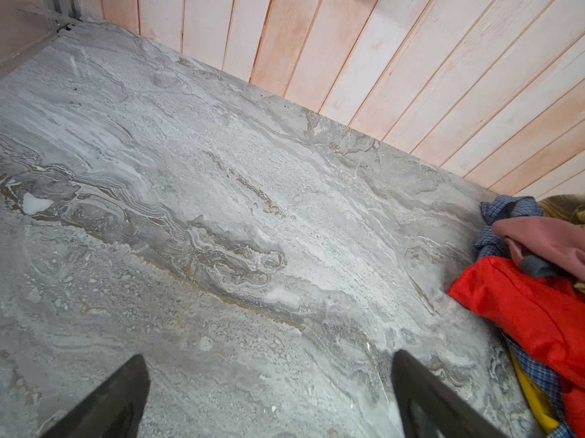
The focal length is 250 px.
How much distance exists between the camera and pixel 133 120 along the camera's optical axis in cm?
26.9

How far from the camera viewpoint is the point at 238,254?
23.9 cm

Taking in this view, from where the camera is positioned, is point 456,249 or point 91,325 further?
point 456,249

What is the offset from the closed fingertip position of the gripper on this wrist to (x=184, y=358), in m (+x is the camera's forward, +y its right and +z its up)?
(0.084, -0.072, -0.045)

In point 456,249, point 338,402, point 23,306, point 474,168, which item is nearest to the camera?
point 23,306

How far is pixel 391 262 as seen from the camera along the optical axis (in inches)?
12.72

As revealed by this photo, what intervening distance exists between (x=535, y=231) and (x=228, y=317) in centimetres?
37.2

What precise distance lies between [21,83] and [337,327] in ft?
1.322

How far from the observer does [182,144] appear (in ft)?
0.921

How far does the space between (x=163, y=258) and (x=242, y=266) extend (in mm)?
71

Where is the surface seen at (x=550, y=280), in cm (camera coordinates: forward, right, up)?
(31.3, 29.6, -6.7)

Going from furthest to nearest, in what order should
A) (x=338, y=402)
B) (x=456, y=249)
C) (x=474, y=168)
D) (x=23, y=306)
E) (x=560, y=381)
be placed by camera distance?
1. (x=474, y=168)
2. (x=456, y=249)
3. (x=560, y=381)
4. (x=338, y=402)
5. (x=23, y=306)

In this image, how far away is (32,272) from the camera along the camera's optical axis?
0.161 meters

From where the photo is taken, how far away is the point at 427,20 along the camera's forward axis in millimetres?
377

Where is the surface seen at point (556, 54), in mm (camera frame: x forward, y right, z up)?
(410, 387, 228)

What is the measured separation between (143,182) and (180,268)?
9.4 cm

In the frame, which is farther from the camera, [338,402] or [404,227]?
[404,227]

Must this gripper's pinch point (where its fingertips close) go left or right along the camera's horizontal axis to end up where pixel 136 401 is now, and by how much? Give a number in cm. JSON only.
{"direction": "left", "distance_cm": 4.3}

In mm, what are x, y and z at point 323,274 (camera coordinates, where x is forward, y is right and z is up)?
(269, 32, -57)

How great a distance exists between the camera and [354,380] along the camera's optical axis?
8.82 inches

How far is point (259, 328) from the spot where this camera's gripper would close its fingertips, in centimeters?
12.6

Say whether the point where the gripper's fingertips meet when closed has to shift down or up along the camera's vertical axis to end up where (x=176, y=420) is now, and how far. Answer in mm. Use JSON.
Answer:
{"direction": "down", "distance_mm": 75}

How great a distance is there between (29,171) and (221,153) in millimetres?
180

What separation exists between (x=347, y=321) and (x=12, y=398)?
25.4 centimetres

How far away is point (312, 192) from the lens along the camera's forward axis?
0.330 meters

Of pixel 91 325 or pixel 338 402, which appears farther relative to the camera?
pixel 338 402

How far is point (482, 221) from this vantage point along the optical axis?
0.477 meters
